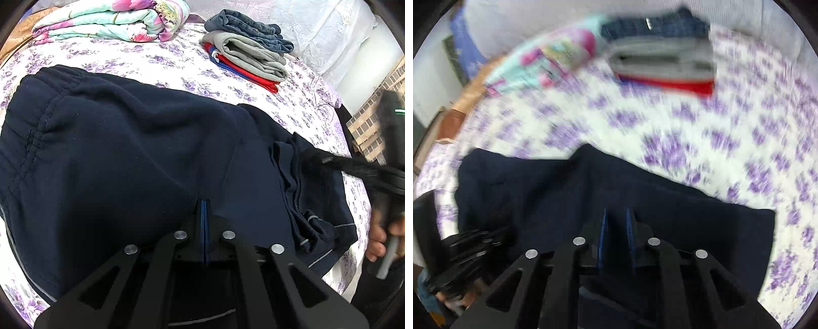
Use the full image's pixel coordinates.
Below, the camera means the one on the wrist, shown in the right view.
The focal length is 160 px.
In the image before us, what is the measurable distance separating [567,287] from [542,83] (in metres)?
0.45

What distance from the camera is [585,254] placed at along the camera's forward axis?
2.88 inches

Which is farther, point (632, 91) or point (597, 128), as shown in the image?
point (632, 91)

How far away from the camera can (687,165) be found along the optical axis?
192 millimetres

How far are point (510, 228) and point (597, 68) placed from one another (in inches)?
16.58

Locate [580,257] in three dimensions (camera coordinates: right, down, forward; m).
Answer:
(-0.019, 0.044, 0.071)

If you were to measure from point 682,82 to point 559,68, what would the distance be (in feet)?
0.96

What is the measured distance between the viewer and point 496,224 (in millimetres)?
161

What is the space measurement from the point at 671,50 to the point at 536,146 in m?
0.31

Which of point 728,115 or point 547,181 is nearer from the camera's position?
point 547,181

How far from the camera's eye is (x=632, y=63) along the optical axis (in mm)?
264

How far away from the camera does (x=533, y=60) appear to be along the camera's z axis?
29.9 cm

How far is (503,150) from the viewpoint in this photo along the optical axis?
0.836 ft

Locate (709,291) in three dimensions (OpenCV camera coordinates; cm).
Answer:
(3.8, 4.9, 4.1)

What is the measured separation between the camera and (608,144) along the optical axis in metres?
0.23

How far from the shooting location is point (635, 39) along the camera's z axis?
0.743ft

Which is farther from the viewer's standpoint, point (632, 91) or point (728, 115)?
point (632, 91)

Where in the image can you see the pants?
(666, 202)
